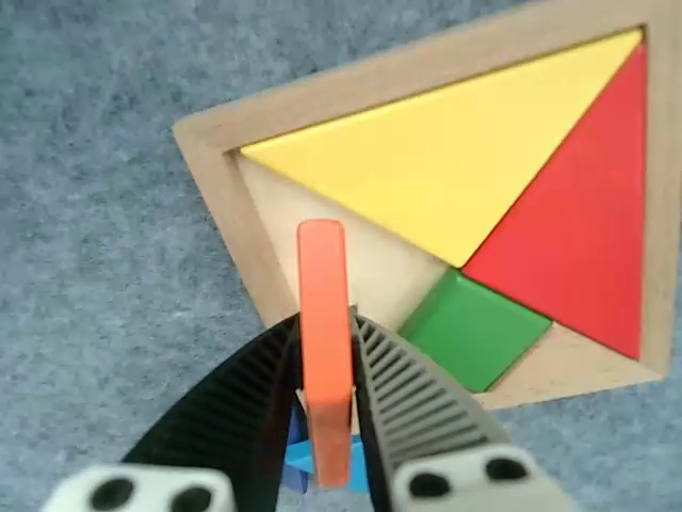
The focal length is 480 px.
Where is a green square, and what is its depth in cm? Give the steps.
Position in the image: (469, 325)
Opposite edges: (430, 291), (516, 361)
Apparent size = sqrt((516 - 430)^2 + (361 - 291)^2) = 111 px
Actual size ≈ 3.6 cm
Depth = focal length * actual size / apparent size = 480 * 3.6 / 111 = 15.6 cm
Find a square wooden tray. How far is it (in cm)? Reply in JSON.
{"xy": [214, 181], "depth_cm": 12.7}
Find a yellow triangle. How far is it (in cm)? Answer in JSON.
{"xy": [426, 172], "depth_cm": 12.2}
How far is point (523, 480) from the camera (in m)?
0.074
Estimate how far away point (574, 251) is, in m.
0.133
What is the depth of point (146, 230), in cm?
14.4
